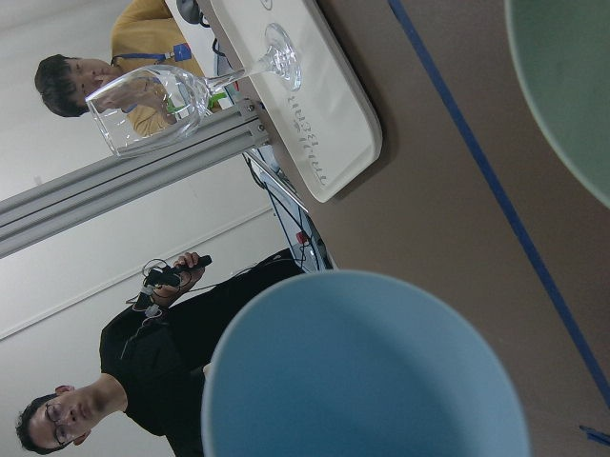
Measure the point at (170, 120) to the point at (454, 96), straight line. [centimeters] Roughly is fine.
About 26 cm.
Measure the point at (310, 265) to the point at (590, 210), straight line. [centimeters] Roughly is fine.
About 91 cm.
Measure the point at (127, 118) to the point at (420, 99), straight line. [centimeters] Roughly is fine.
About 26 cm.
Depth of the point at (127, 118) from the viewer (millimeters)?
About 403 mm.
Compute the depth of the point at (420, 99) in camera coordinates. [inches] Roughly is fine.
About 12 in.
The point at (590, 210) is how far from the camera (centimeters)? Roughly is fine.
About 22 cm.
